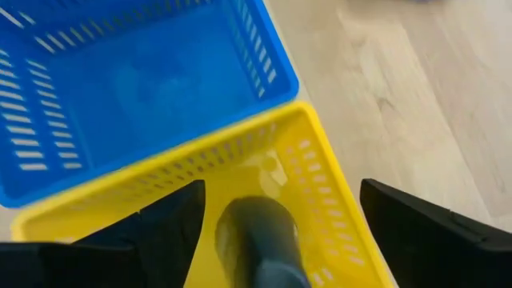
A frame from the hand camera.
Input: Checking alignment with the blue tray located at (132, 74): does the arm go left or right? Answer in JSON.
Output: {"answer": "left"}
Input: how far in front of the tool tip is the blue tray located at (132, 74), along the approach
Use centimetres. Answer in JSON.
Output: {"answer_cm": 9.6}
